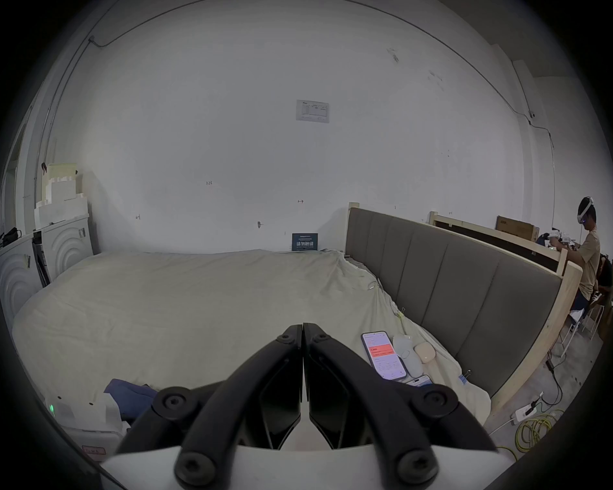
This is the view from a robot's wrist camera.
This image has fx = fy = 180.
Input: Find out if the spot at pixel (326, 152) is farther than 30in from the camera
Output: yes
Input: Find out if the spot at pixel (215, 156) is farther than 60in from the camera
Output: no
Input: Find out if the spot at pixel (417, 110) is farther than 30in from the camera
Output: yes
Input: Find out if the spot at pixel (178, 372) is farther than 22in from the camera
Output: no
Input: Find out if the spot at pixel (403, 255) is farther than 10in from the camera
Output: yes
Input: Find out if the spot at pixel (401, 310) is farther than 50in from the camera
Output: no
